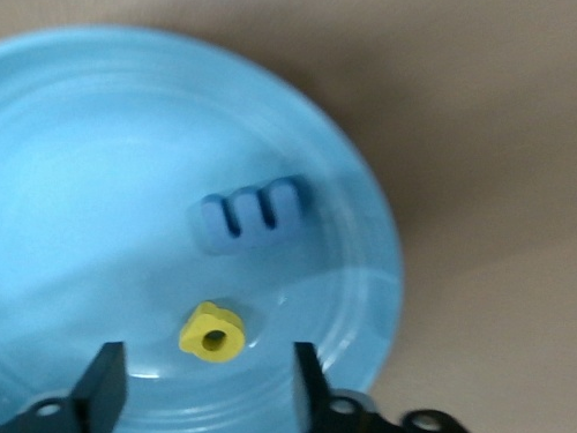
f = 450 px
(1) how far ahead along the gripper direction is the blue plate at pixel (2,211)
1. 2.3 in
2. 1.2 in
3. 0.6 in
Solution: 3.
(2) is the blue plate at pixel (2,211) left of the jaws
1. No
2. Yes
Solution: 2.
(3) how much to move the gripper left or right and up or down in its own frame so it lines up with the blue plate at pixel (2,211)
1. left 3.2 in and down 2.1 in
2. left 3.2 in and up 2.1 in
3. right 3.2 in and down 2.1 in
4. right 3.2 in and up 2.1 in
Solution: 2.
